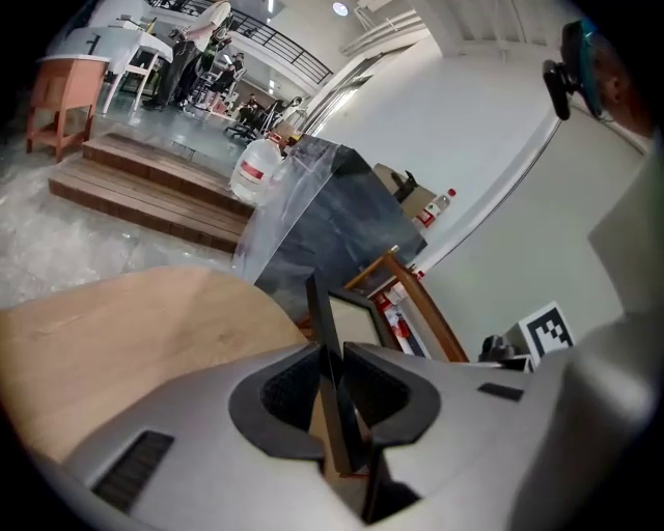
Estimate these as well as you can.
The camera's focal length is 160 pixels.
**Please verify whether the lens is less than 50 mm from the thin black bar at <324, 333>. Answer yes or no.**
no

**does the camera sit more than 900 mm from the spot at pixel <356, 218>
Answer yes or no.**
no

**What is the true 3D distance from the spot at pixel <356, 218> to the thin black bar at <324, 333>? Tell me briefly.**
Best guess: 318 mm.

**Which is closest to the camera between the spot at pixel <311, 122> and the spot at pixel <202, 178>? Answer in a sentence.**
That's the spot at pixel <202, 178>.

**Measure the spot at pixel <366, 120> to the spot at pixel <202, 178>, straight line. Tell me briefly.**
Close to 1584 mm.

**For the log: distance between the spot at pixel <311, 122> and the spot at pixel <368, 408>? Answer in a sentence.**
My estimate is 5277 mm.

